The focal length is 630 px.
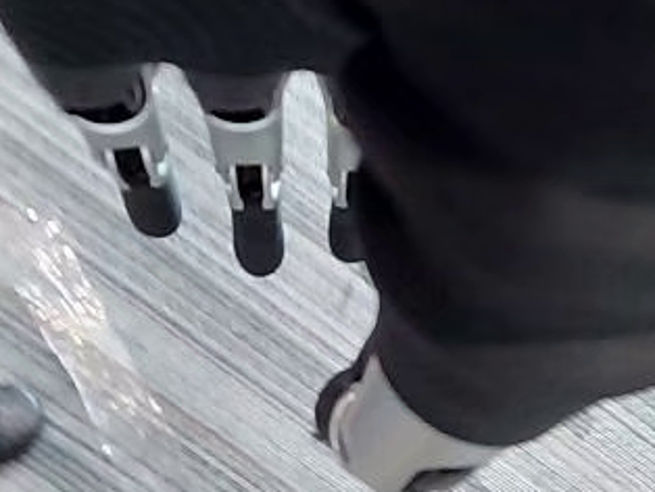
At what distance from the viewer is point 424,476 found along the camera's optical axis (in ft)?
0.369

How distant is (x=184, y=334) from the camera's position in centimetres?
54.7

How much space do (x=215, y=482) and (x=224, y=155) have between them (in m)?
0.422

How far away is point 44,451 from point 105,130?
44.5 cm

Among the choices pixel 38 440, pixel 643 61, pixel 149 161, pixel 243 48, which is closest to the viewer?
pixel 643 61

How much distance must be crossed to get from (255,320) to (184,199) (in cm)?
12.8

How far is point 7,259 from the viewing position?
537mm

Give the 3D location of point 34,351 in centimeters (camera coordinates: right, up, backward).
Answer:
(-24.5, -8.9, -52.0)

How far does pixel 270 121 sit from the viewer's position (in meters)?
0.157

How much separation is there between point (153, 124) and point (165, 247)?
0.431m

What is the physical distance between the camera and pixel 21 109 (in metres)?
0.576

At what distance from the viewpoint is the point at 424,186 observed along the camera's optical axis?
6.2 centimetres

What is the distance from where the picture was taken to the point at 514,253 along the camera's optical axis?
61 mm

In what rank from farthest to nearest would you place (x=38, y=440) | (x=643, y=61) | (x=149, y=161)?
(x=38, y=440)
(x=149, y=161)
(x=643, y=61)

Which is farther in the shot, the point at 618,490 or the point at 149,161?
the point at 618,490

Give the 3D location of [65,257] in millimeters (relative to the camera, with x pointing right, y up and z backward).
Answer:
(-226, -12, -547)

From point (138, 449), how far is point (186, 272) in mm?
159

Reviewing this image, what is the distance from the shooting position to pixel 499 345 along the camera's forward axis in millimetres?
71

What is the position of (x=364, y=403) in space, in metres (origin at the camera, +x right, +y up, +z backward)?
(0.006, -0.027, -0.105)

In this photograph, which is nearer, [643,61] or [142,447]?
[643,61]

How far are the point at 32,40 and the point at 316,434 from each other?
50.7 cm

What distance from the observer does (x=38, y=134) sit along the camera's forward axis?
573mm
